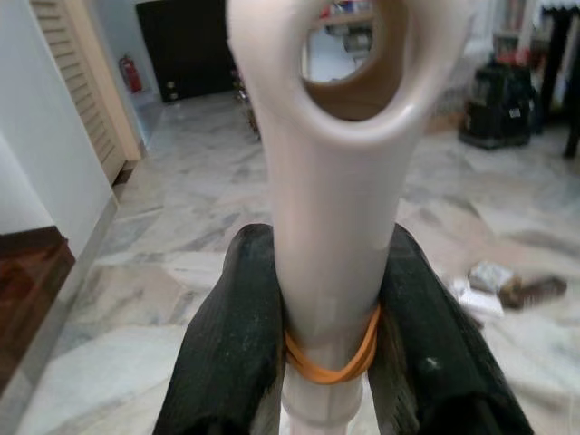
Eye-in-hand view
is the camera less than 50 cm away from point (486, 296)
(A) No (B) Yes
A
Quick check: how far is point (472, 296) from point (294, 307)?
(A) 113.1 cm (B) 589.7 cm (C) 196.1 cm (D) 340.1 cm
A
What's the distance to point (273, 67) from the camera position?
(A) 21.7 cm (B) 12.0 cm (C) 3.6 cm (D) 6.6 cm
D
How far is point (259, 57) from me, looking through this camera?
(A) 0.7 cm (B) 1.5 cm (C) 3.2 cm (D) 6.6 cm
D
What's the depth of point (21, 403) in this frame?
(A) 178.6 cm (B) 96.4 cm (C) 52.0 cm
B
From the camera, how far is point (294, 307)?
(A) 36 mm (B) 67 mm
B
